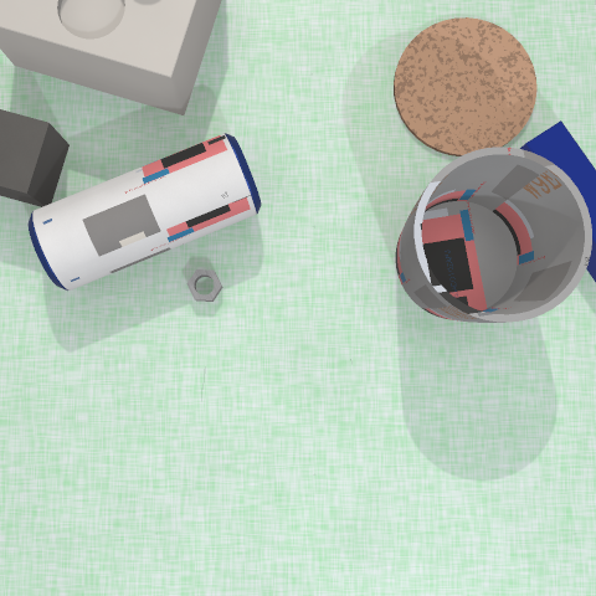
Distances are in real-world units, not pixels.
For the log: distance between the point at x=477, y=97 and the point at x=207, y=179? 19.0 cm
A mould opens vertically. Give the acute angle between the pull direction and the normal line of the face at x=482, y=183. 86°
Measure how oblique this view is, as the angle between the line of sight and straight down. 6°
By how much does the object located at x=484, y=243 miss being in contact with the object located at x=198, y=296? 11.1 cm
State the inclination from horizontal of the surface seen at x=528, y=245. 85°
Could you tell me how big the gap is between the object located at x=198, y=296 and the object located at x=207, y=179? 1.8 cm
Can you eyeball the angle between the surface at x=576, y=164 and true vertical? 90°
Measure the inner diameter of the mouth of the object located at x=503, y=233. 8.4 cm
